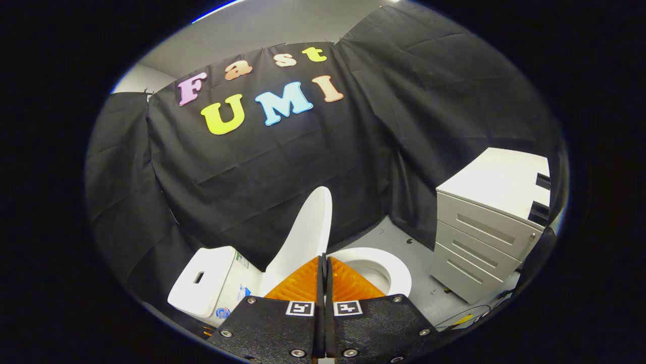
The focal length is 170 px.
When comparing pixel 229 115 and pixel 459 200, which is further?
pixel 229 115

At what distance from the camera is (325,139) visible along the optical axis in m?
1.079

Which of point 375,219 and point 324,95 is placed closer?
point 324,95

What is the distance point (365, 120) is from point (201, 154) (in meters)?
1.180

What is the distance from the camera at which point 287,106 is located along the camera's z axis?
99.3cm

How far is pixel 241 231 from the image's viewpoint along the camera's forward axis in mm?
931

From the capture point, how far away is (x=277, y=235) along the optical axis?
3.355 ft

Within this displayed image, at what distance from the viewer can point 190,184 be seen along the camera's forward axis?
779 mm

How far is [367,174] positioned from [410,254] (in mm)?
704

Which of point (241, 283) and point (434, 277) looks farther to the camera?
point (434, 277)

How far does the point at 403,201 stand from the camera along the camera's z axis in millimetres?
1113

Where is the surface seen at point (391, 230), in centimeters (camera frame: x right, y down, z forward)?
(44.0, 32.6, 105.0)

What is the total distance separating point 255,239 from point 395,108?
4.504 feet

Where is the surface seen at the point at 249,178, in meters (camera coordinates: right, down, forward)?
(-0.492, -0.074, 0.949)

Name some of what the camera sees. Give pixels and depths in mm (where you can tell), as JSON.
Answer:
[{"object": "white drawer cabinet", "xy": [484, 237]}, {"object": "cistern", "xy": [204, 278], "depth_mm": 274}, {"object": "toilet seat", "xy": [391, 265], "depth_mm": 365}, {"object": "white toilet", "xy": [237, 283], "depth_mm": 327}, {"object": "grey floor", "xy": [398, 232], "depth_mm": 992}]

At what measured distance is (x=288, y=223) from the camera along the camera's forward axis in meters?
1.042

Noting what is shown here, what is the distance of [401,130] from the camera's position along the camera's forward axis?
0.958 m

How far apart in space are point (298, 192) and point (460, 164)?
1.026 m
